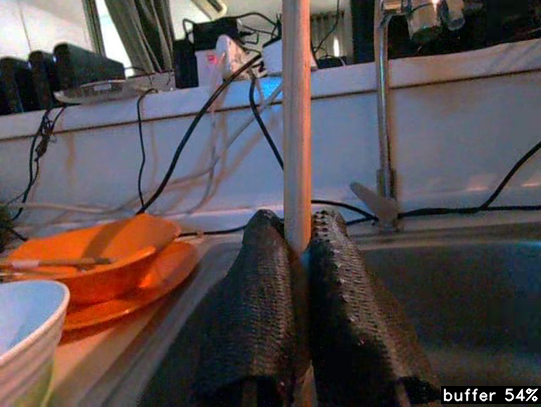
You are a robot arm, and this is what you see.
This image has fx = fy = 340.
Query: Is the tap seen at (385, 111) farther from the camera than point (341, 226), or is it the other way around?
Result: The tap seen at (385, 111).
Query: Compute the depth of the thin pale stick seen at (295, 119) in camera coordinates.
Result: Roughly 3.4 inches.
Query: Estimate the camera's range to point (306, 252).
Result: Roughly 3.3 inches.
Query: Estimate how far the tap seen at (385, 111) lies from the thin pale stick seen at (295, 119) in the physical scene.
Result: Roughly 16.4 inches.
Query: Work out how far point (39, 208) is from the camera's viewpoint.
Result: Roughly 24.3 inches.
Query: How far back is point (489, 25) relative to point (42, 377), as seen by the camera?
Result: Roughly 10.7 inches.
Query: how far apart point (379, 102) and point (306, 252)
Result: Roughly 16.9 inches.
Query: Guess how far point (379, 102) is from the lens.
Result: Roughly 18.1 inches.
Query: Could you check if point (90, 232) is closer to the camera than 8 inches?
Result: No.
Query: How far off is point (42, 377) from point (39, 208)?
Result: Roughly 19.7 inches.
